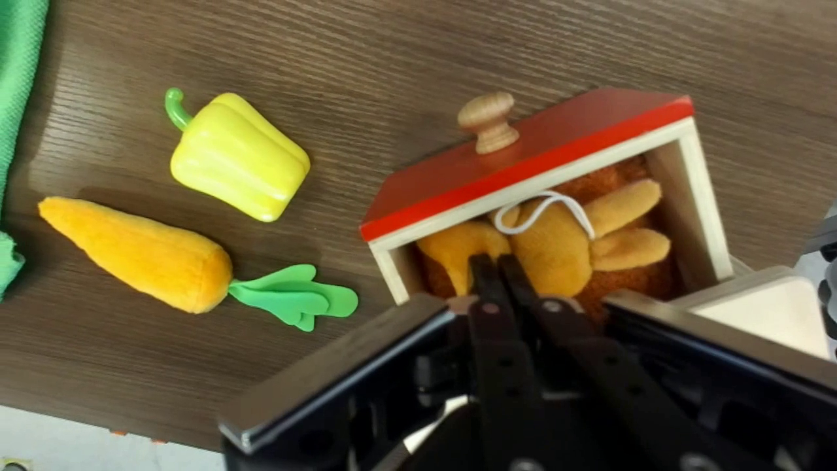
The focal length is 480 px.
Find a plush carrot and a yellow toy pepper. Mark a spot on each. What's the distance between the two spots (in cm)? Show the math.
Plush carrot: at (144, 256), depth: about 25.9 cm
Yellow toy pepper: at (241, 156), depth: about 23.2 cm
Offset across the image: about 8.0 cm
Depth offset = 25.9 - 23.2 = 2.7 cm
Total distance = sqrt(offset across the image^2 + depth offset^2) = sqrt(8.0^2 + 2.7^2) = 8.4 cm
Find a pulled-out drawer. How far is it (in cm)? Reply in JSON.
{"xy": [542, 146], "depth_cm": 17.2}
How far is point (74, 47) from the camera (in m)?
0.250
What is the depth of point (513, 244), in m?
0.179
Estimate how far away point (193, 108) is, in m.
0.259
